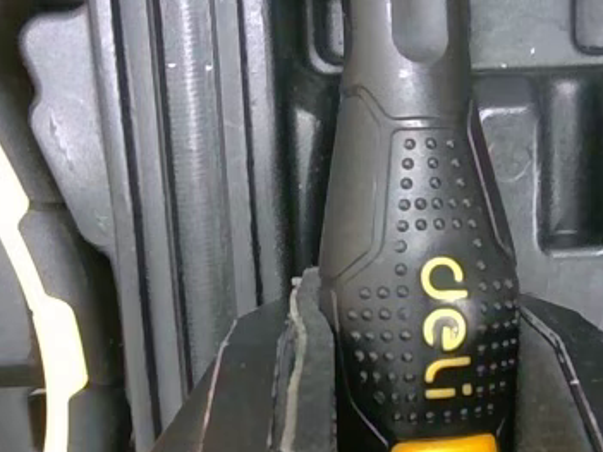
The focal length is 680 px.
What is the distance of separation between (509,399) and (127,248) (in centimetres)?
5.9

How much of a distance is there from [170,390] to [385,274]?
4.4 centimetres

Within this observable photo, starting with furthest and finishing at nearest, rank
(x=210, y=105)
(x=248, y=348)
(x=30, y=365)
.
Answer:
(x=30, y=365)
(x=210, y=105)
(x=248, y=348)

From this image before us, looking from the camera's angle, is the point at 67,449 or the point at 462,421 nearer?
the point at 462,421

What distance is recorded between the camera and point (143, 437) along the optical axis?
0.107 metres

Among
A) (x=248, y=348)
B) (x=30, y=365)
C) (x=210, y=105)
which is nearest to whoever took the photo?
(x=248, y=348)

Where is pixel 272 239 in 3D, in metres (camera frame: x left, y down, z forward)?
(0.004, 0.002, 0.100)

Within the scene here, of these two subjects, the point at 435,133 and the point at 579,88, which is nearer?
the point at 435,133

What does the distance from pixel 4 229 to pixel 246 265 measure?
4.0 centimetres

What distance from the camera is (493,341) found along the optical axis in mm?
78

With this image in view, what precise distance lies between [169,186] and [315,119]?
24mm

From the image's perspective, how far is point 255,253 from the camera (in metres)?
0.101

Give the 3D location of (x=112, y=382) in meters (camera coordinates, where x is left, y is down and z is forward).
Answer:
(0.031, 0.026, 0.114)

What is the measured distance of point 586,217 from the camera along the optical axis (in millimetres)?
105

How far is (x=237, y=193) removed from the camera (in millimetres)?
100

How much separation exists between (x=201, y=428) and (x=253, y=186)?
0.044 metres

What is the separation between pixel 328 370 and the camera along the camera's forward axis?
2.69 inches

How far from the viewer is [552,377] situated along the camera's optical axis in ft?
0.227

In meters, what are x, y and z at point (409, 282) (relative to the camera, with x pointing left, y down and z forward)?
(-0.013, 0.007, 0.079)

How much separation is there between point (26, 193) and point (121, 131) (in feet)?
0.067

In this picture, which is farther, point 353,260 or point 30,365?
point 30,365

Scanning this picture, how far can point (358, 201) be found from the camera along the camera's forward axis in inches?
3.30

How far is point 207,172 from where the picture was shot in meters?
0.101
